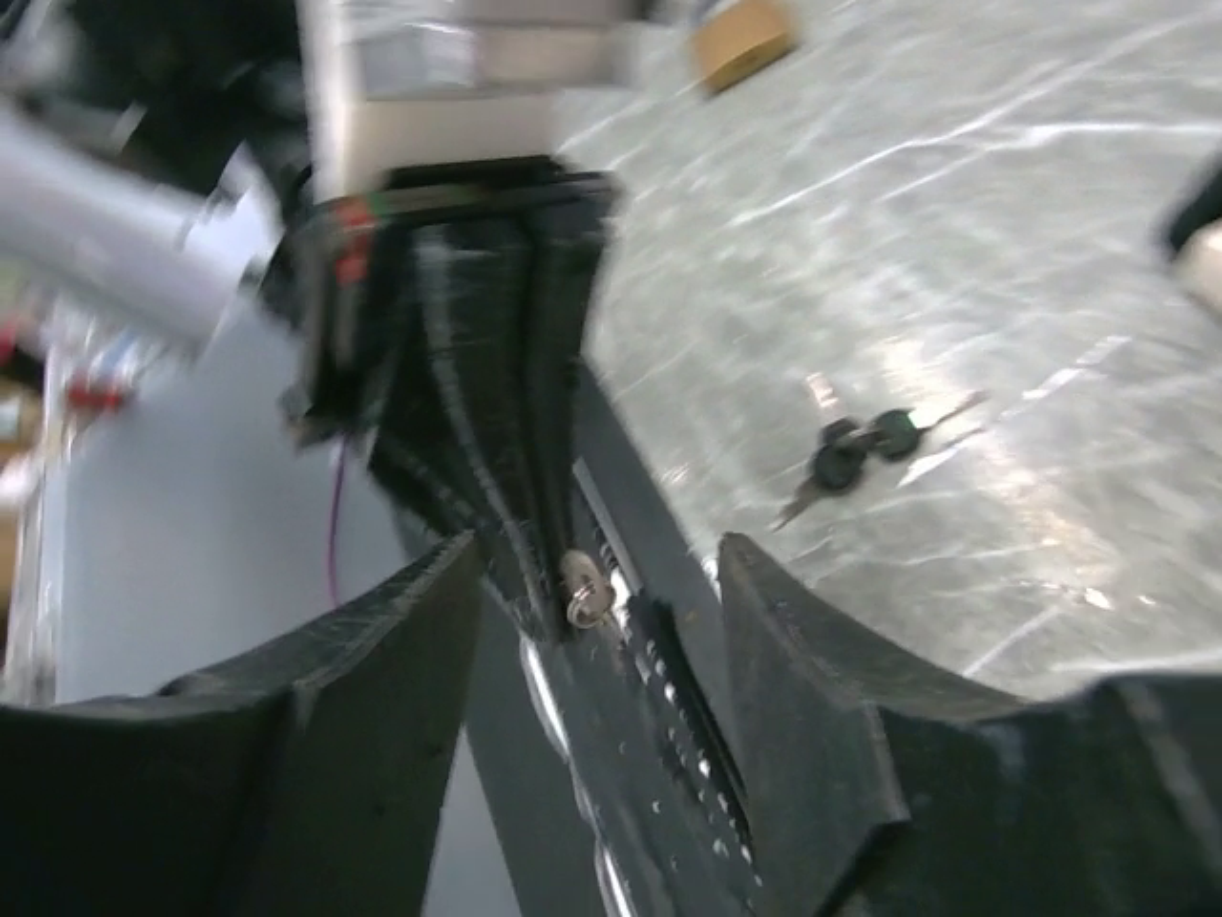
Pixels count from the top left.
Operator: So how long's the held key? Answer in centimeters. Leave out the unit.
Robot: 2.2
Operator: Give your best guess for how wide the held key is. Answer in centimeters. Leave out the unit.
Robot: 1.3
